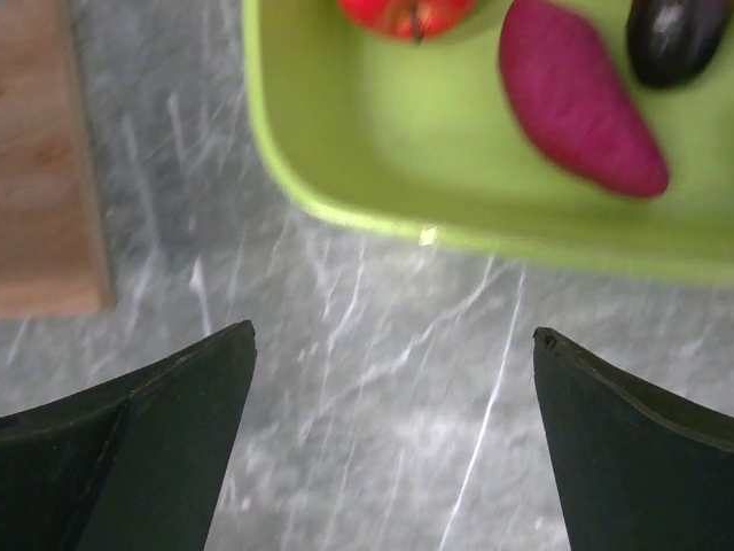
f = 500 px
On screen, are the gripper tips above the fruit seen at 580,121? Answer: No.
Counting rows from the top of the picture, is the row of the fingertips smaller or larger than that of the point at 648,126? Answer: The row number is larger for the fingertips.
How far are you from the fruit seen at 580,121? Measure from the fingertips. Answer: Around 0.144 m, I'd say.
